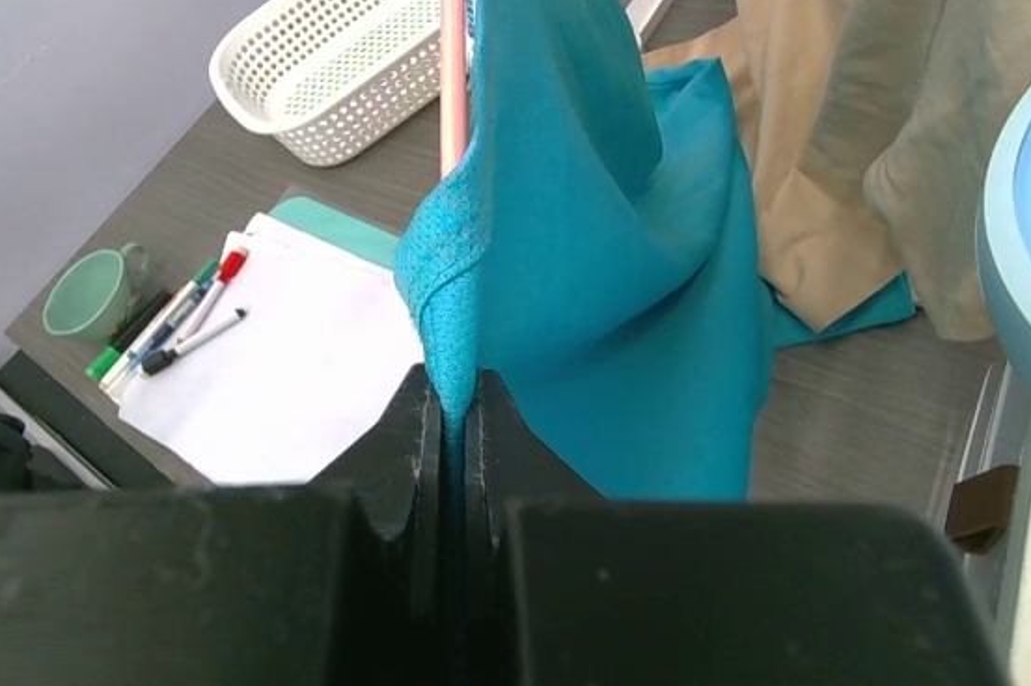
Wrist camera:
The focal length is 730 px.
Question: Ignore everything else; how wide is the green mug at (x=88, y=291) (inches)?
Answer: My estimate is 4.5 inches.

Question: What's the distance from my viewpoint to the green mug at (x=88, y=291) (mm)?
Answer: It's 713 millimeters away.

